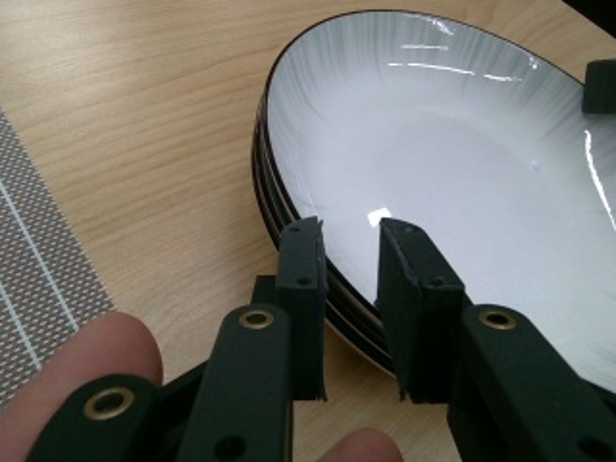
1. is point (439, 39) more distant from the lens than point (49, 305)
Answer in JSON.
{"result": true}
2. depth of point (507, 253)
(Unit: metres) Answer in JSON.
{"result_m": 0.169}
3. Need depth of point (166, 353) from the camera. (Unit: metres) Answer in JSON.
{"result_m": 0.132}
4. i need the depth for point (253, 118)
(Unit: metres) Answer in JSON.
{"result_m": 0.201}
5. So how far away from us is point (432, 112) in this picture in metres? Answer in JSON.
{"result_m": 0.198}
6. How far apart are point (253, 118) and point (432, 112) in real space, point to point in metres? Answer in JSON.
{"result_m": 0.086}
7. does the camera sit more than 0.5 meters from point (607, 145)
Answer in JSON.
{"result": false}
